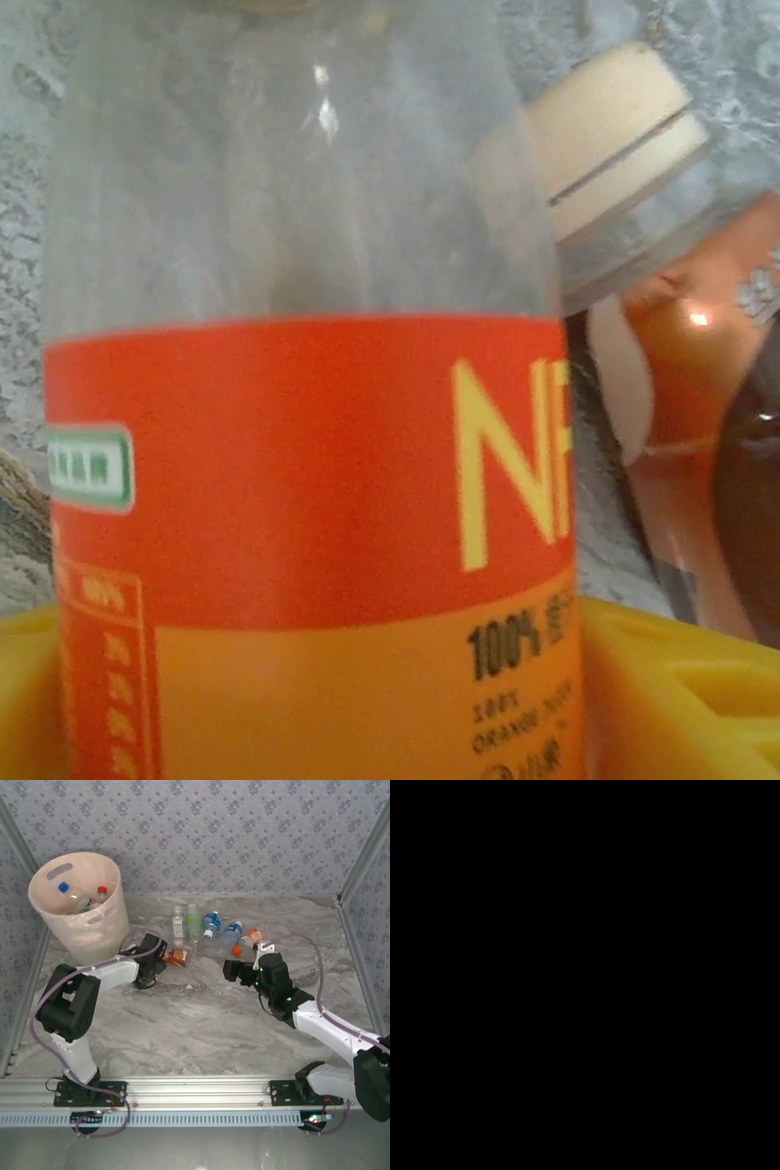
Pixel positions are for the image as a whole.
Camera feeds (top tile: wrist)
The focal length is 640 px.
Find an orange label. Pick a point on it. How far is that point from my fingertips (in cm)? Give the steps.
Where the fingertips would meet: at (333, 630), depth ≈ 9.3 cm
Orange label: at (303, 472), depth ≈ 5.2 cm
Ahead = object depth - fingertip depth = 5.2 - 9.3 = -4.1 cm
Right of the fingertips ≈ -0.3 cm
Down from the fingertips ≈ -2.8 cm
Straight-line distance = √(ahead² + right² + down²) = √((-4.1)² + (-0.3)² + (-2.8)²) = 5.0 cm
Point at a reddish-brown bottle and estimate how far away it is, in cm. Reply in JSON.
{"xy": [707, 408], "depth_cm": 9.3}
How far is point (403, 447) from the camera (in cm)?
5.3
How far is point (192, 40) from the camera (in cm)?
9.4
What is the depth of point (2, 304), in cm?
9.4
